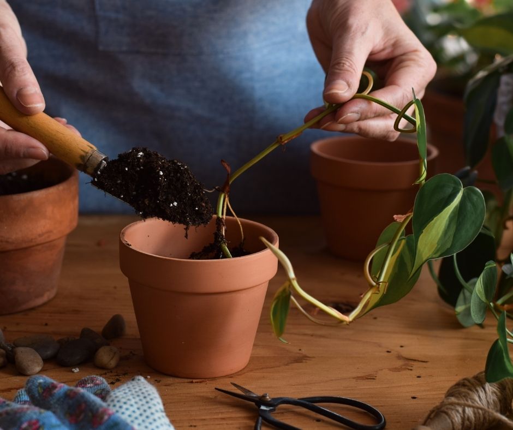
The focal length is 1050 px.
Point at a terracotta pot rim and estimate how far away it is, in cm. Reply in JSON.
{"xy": [197, 261], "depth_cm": 70.8}
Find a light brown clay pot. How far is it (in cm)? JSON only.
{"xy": [196, 295], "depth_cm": 71.9}
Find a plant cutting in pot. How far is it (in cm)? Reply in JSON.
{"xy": [393, 242], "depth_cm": 71.1}
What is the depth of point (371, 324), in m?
0.854
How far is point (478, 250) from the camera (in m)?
0.863
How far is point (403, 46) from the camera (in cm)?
90.8
